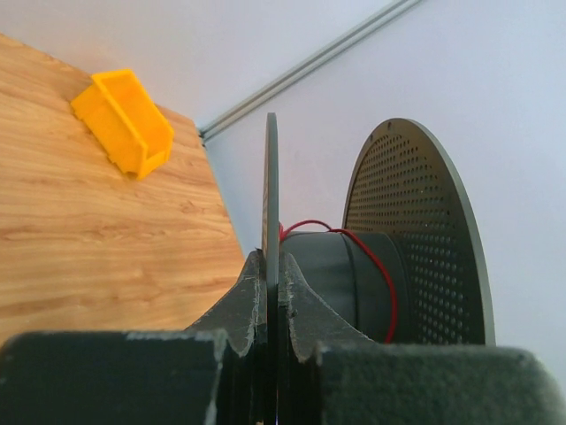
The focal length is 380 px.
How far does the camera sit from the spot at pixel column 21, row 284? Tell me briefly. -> Roughly 44.1 centimeters.
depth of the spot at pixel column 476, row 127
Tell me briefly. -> The depth is 83.0 centimeters.
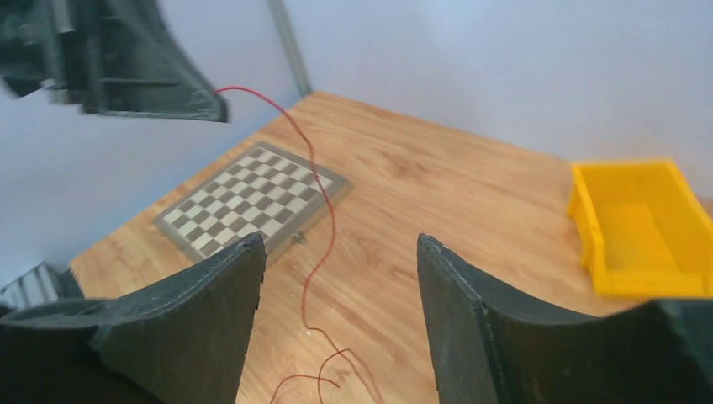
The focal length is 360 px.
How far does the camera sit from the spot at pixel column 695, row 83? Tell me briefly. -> Roughly 43.8 centimeters.
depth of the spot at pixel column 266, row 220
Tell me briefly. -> The depth is 63.8 centimeters.
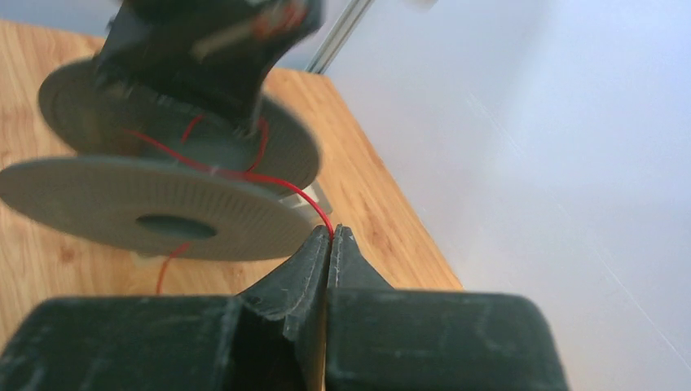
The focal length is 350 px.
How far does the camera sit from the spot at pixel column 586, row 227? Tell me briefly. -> Roughly 54.6 centimeters.
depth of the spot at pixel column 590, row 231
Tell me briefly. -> The depth is 54.3 centimeters.
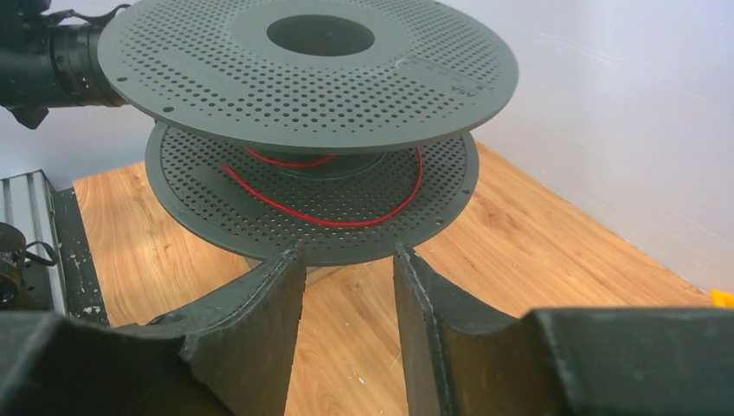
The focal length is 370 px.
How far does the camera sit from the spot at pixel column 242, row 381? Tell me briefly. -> Roughly 7.3 centimeters.
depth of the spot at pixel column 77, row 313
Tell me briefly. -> The depth is 45.6 centimeters.
